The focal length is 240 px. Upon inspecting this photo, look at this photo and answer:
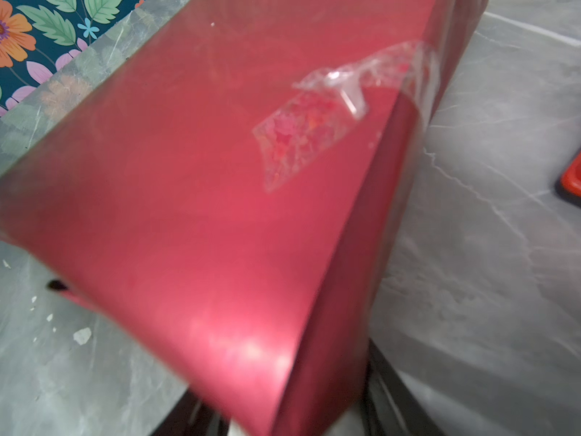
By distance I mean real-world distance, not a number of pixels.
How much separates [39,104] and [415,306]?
1.804 feet

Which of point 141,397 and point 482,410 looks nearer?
point 482,410

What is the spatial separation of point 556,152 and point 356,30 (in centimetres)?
11.3

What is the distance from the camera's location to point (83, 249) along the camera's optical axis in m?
0.070

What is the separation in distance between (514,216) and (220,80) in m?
0.134

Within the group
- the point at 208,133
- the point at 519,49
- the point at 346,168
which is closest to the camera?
the point at 346,168

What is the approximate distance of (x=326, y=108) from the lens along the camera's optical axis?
6.5 cm

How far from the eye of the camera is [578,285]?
88mm

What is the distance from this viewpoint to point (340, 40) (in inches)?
3.07

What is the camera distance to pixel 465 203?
4.48 inches

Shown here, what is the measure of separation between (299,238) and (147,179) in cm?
5.4

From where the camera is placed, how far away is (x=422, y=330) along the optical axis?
9.7 centimetres

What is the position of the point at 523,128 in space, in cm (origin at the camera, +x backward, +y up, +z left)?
(-12.2, 4.4, -12.0)

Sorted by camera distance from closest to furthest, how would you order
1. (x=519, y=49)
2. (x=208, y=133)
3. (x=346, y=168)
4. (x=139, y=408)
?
(x=346, y=168) < (x=208, y=133) < (x=139, y=408) < (x=519, y=49)

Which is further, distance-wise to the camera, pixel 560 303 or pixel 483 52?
pixel 483 52

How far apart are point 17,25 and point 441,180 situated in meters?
0.708

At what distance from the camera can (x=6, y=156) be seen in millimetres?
312

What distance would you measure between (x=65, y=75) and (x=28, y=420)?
0.489 meters

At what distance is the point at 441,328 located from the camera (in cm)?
9.5

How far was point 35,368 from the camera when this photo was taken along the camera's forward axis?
144 millimetres

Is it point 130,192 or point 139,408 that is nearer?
point 130,192

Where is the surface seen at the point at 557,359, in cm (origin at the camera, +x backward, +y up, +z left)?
(-8.1, -4.5, -9.0)

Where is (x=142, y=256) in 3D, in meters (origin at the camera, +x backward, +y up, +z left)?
(-0.062, -0.009, 0.037)
